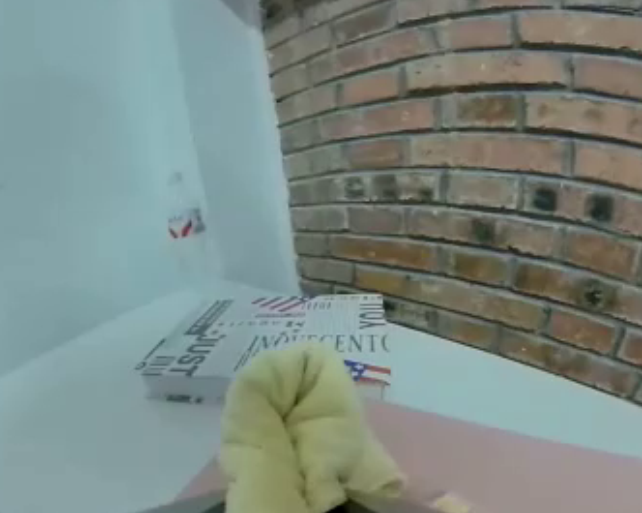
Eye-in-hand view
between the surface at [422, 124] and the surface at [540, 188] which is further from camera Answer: The surface at [422, 124].
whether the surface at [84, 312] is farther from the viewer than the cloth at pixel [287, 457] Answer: Yes.
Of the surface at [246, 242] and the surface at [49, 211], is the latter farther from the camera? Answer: No.
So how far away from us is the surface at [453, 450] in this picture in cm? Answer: 12.3 cm.
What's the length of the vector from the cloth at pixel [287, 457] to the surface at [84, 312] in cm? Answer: 58.5 cm.
